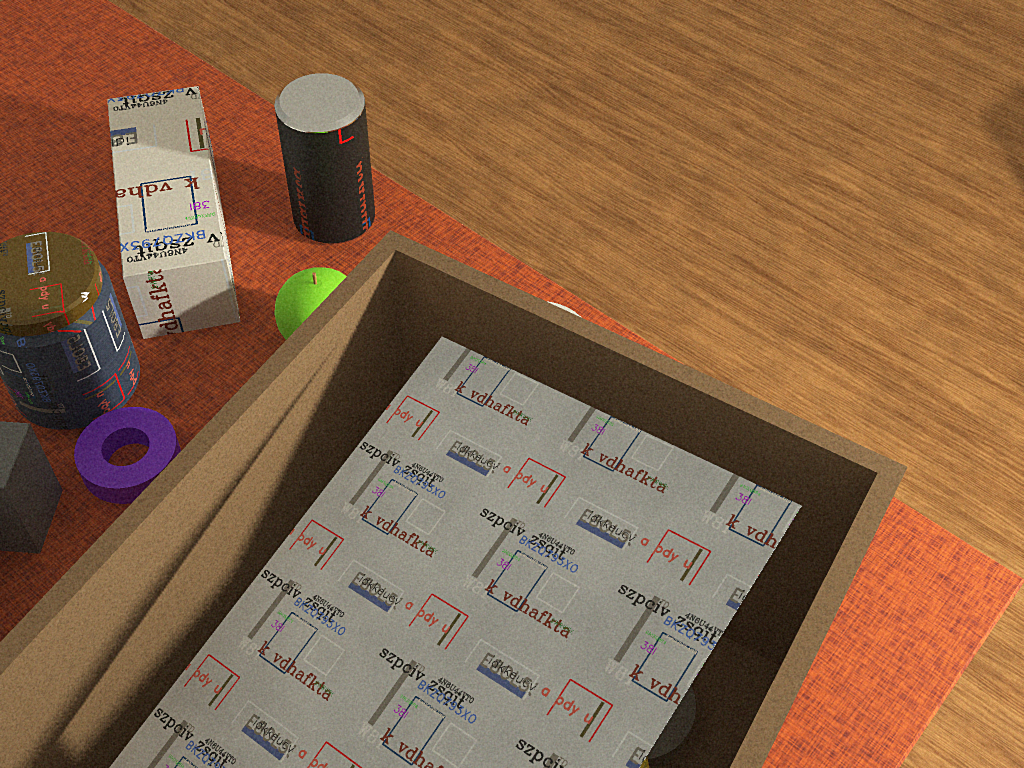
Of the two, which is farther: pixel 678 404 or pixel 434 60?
pixel 434 60

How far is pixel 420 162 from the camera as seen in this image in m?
2.159

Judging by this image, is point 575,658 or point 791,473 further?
point 791,473

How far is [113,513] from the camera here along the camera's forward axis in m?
0.819

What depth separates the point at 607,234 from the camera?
2.058 metres

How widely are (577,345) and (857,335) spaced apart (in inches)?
54.65

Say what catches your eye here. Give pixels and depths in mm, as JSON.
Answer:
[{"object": "can", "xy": [326, 157], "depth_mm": 901}, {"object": "jar", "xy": [62, 332], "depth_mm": 787}]

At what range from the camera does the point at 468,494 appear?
1.923 feet

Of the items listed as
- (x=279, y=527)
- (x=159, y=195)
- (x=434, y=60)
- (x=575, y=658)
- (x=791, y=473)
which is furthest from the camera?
(x=434, y=60)

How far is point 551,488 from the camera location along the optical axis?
57.5 centimetres

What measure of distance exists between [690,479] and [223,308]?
46.9 centimetres

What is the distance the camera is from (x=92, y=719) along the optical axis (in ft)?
1.959

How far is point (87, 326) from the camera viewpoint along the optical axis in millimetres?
794

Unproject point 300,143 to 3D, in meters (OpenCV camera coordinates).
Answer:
(-0.154, -0.175, 0.893)

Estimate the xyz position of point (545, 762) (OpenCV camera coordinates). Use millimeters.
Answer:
(14, 157, 507)

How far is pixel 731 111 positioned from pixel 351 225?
4.772 feet

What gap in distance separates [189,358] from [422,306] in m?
0.281

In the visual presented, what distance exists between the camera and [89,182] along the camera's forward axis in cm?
101.5
